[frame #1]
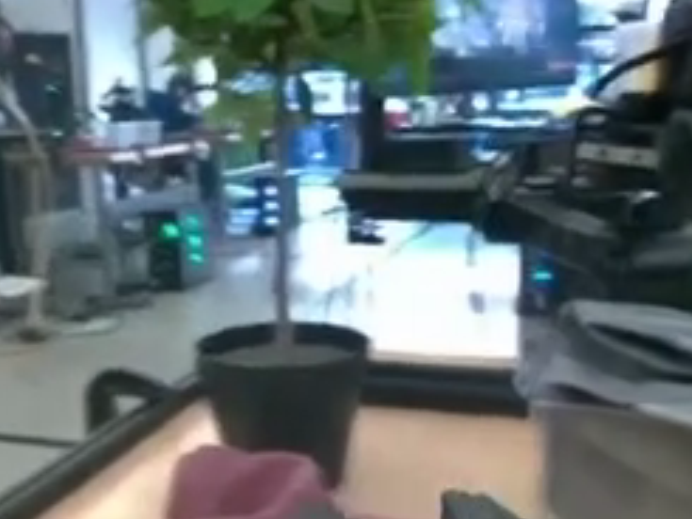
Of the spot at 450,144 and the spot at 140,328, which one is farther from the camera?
The spot at 140,328
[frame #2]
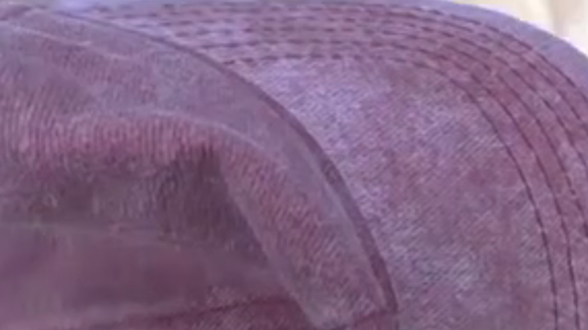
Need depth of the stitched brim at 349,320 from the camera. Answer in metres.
Roughly 0.1 m
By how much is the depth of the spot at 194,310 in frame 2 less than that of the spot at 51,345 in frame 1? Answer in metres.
4.1 m
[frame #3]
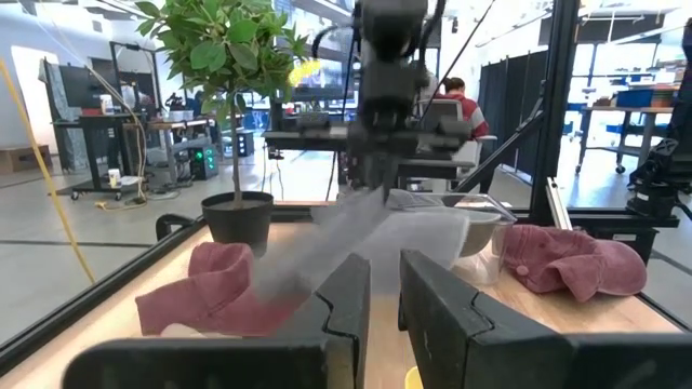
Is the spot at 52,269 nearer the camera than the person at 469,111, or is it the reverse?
The spot at 52,269
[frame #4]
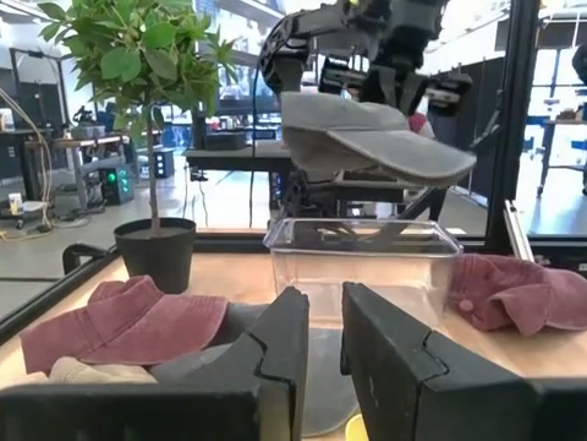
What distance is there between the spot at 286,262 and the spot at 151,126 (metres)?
Roughly 0.3 m
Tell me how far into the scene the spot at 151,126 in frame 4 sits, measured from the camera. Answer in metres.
Roughly 0.6 m
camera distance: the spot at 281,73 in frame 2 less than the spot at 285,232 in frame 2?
Nope
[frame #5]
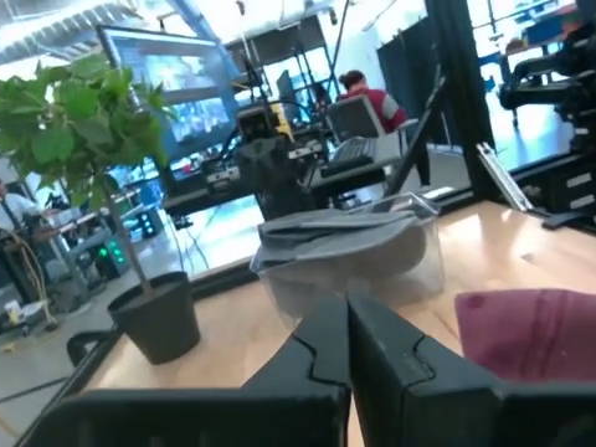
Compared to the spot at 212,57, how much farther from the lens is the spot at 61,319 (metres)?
Roughly 2.2 m
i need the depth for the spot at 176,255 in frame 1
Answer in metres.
Roughly 5.2 m
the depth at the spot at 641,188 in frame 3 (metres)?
Roughly 0.8 m
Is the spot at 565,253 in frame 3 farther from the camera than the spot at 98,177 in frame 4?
Nope
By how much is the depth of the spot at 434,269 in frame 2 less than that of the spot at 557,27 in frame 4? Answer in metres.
4.1 m
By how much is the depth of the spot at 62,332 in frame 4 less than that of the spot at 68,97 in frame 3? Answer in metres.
3.4 m
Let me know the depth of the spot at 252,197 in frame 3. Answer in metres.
Roughly 0.6 m
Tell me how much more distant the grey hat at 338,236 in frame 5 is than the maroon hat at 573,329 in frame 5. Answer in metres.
Roughly 0.3 m
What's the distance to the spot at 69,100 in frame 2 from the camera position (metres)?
Roughly 0.1 m
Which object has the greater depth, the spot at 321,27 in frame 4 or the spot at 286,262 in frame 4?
The spot at 321,27 in frame 4
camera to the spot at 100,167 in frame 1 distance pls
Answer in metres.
Roughly 5.0 m
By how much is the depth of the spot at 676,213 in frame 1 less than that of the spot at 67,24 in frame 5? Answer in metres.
3.8 m
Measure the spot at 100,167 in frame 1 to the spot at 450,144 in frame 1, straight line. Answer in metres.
Roughly 3.9 m
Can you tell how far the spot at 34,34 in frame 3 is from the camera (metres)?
Roughly 3.8 m
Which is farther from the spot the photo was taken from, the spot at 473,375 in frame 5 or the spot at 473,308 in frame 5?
The spot at 473,308 in frame 5
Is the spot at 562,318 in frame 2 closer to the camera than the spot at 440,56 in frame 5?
Yep
